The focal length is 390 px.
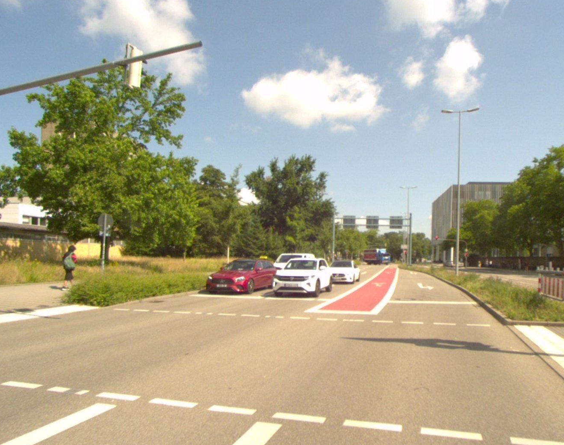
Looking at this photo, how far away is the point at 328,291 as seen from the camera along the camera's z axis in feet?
57.0

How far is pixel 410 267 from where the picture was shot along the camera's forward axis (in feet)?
164

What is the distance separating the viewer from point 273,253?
187ft

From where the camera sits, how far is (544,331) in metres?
7.65

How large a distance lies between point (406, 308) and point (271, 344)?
6.63 m

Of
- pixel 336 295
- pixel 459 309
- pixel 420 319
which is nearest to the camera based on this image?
pixel 420 319

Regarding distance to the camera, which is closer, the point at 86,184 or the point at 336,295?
the point at 336,295

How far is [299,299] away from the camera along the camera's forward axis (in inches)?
607

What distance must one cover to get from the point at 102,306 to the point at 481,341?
35.6ft

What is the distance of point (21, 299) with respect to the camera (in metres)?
14.1

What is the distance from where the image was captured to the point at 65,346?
7.71 meters

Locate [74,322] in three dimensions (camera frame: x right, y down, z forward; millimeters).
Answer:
(-5258, 2640, 10551)

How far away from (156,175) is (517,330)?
2188cm

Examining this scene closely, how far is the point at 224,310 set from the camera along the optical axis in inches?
491

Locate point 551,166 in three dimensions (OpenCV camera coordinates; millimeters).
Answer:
(38363, -7960, 52285)

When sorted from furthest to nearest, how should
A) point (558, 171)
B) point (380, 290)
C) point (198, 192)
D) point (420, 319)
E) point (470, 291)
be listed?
point (558, 171), point (198, 192), point (380, 290), point (470, 291), point (420, 319)

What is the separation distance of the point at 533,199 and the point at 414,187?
1624 centimetres

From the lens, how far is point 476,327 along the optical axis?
349 inches

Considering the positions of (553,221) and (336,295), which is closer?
(336,295)

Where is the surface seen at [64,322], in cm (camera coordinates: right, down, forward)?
(-559, 266, 1074)

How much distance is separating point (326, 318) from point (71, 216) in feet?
74.2

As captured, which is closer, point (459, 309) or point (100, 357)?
point (100, 357)

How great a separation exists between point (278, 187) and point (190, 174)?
39.2 metres
